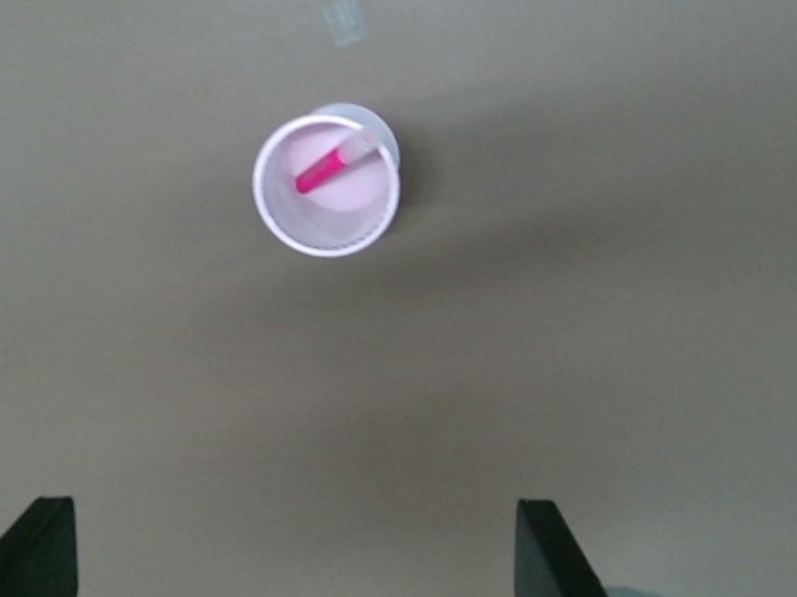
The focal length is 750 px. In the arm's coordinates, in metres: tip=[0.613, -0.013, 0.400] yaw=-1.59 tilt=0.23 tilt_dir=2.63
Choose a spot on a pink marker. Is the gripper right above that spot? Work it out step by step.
Pink marker: at (364, 139)
Spot straight below the gripper: (385, 188)
Error right in the image: about -0.012 m
Error up in the image: about 0.032 m
Image right, in the arm's axes = (cos(yaw), sin(yaw)) = (cos(-1.59), sin(-1.59)) = (-0.019, -1.000)
Image up, in the arm's axes = (-sin(yaw), cos(yaw)) = (1.000, -0.019)
Move = error right * image right + error up * image up = -0.012 * (-0.019, -1.000) + 0.032 * (1.000, -0.019) = (0.032, 0.011) m
New position = tip + move = (0.613, -0.013) + (0.032, 0.011) = (0.645, -0.002) m
Length of the move = sqrt(0.032^2 + 0.011^2) = 0.034 m
Lined up (within 0.02 m)? 0.034 >= 0.02, so no
